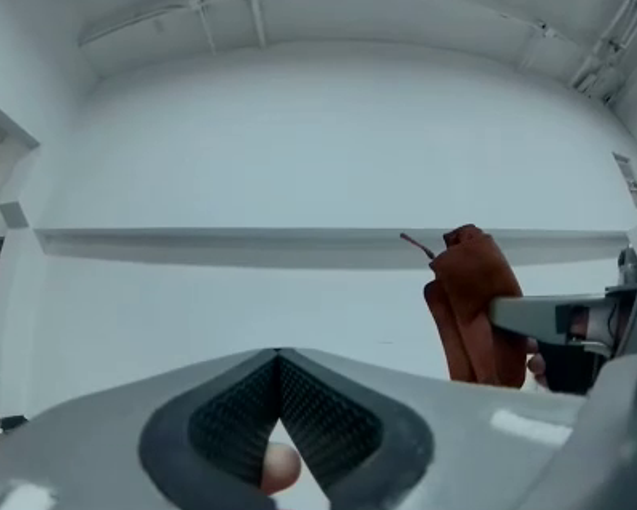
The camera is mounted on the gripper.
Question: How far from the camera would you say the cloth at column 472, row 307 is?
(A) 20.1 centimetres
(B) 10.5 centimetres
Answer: (A)

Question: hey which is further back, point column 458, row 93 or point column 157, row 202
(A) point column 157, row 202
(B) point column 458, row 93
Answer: (B)

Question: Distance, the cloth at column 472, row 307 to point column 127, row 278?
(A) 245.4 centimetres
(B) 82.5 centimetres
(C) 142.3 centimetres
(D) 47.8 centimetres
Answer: (C)

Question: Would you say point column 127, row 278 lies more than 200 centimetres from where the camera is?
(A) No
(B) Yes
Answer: (A)

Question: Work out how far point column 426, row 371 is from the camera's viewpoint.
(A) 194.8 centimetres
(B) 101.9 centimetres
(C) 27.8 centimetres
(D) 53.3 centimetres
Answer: (B)

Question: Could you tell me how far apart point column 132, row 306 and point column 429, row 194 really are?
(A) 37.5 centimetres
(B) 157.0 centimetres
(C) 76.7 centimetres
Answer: (B)

